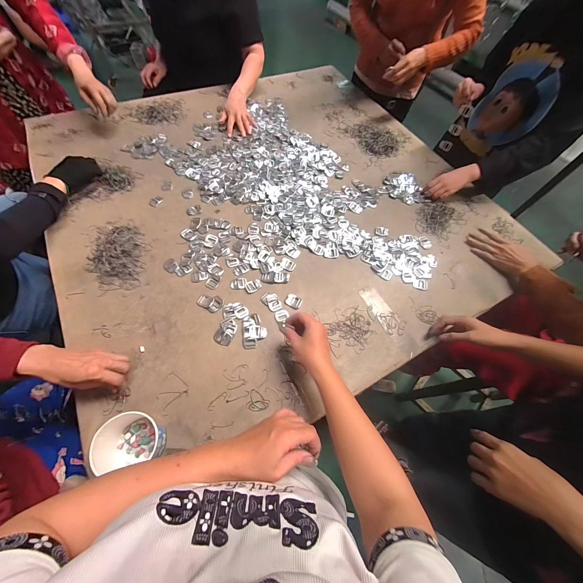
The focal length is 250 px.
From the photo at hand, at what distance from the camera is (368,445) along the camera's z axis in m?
0.36

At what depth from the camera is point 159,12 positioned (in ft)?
3.08

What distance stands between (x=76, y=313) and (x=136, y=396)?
0.24 metres

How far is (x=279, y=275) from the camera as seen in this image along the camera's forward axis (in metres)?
0.63

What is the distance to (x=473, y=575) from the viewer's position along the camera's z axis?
38.60 inches

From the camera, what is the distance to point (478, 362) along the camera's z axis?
27.61 inches

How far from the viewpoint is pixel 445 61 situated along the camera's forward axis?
0.88 m

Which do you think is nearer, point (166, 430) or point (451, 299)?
point (166, 430)

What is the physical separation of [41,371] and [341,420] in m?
0.48

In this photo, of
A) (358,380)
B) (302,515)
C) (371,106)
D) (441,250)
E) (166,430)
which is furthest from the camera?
(371,106)

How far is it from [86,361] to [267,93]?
109.8cm

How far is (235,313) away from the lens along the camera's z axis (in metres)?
0.57

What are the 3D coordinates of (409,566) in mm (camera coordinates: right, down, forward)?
(106, 247, 228)

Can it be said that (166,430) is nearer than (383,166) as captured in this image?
Yes

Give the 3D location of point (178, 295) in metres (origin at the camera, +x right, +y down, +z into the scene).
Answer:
(-0.265, 0.009, 0.595)

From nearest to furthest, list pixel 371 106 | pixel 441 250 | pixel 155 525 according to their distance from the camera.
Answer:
pixel 155 525
pixel 441 250
pixel 371 106

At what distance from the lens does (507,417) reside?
50.5cm

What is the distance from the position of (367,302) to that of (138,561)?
1.805 ft

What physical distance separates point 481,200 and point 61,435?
1.27 metres

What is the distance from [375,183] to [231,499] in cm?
85.6

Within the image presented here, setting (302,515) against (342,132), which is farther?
(342,132)

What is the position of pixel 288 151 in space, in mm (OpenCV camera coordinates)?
(-10, -467, 848)

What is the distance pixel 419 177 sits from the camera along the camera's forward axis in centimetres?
83.8
